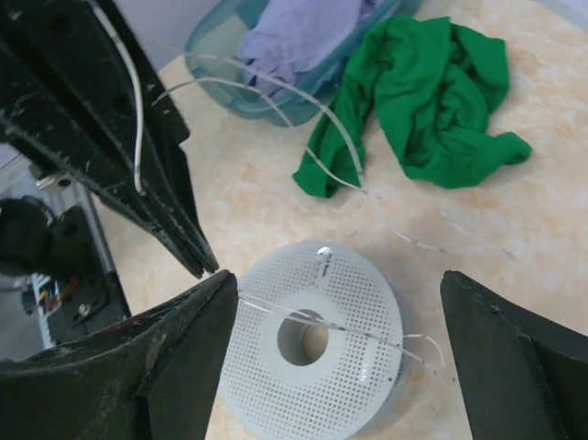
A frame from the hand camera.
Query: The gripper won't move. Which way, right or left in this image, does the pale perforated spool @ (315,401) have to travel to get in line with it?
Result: right
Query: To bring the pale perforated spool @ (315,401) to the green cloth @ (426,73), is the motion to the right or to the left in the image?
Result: right
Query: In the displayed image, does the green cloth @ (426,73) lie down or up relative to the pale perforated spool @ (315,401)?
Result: up
